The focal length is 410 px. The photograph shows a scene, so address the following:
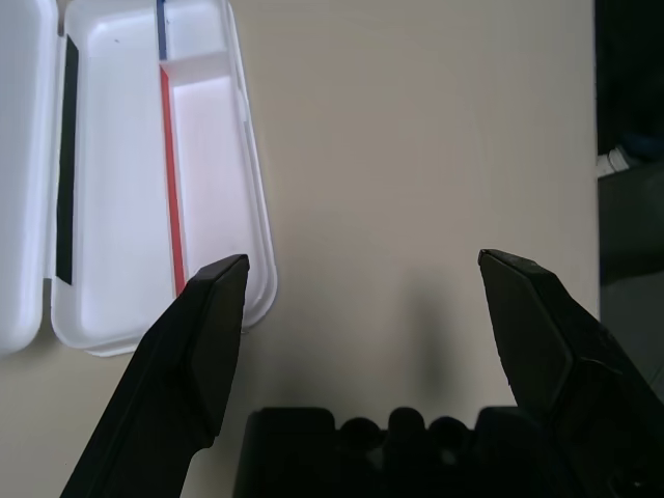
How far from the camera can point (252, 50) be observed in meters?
0.213

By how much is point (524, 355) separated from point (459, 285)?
0.077m

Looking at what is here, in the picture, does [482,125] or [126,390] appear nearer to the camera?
[126,390]

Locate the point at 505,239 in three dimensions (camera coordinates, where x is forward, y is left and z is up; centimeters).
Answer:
(17.5, -7.5, 0.4)

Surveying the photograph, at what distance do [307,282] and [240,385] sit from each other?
0.155 ft

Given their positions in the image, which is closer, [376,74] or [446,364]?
[446,364]

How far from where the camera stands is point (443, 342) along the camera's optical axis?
0.160m

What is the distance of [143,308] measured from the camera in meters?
0.166

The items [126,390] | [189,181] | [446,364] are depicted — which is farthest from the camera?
[189,181]

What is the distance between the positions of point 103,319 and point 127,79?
124mm

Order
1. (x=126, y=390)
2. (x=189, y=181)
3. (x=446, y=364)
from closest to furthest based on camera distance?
(x=126, y=390) → (x=446, y=364) → (x=189, y=181)

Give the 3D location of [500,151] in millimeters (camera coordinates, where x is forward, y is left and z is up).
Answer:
(192, -80, 45)

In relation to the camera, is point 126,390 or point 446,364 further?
point 446,364

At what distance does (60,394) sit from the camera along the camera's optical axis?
0.498 feet

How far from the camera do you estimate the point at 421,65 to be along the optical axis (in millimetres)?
212

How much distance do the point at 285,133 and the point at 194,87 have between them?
0.058 m

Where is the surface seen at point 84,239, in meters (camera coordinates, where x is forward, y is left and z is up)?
(0.179, 0.108, 0.004)

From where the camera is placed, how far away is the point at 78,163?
19.2 centimetres

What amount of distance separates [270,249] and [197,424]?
0.305ft

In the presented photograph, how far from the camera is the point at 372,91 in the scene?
0.668ft

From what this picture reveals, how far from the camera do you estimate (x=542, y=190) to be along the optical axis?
18.4cm

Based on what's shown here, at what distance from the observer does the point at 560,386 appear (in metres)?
0.077

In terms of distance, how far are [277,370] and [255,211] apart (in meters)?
0.068
